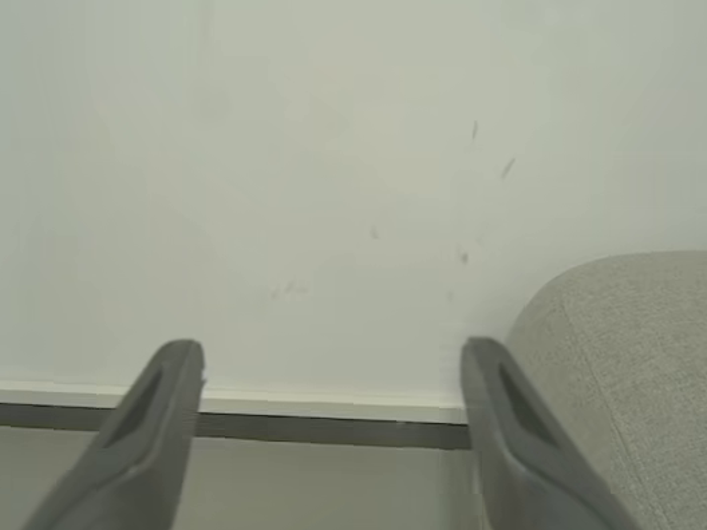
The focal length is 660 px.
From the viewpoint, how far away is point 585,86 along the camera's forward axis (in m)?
0.565

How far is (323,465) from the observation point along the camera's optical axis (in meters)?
0.730

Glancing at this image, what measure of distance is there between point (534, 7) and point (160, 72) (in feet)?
1.063

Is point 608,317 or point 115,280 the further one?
point 115,280

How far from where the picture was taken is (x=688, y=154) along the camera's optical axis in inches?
22.91

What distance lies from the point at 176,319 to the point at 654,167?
0.498 meters

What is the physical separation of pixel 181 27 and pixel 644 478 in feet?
1.643

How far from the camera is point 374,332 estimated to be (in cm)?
68.7

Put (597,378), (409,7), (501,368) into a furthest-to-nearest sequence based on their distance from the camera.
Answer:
(409,7)
(597,378)
(501,368)

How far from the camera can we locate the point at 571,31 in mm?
549

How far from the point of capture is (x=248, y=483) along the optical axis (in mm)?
707

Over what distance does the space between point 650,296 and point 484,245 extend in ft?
0.754

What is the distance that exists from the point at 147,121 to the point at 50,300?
0.241m

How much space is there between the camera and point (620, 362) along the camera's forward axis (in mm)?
374

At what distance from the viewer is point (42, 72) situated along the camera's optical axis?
0.600 m

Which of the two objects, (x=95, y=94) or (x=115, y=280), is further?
(x=115, y=280)

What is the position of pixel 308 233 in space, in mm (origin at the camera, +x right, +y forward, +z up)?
(-45, 645, 30)

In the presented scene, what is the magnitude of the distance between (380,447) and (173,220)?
35.1 cm

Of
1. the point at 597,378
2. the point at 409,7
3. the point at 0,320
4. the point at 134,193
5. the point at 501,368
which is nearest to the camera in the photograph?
the point at 501,368

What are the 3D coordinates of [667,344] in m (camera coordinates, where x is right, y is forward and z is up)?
(0.184, 0.371, -0.046)

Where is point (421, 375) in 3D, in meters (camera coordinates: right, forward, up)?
(0.075, 0.706, -0.123)

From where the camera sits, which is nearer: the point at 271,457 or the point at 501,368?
the point at 501,368

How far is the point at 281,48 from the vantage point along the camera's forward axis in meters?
0.574
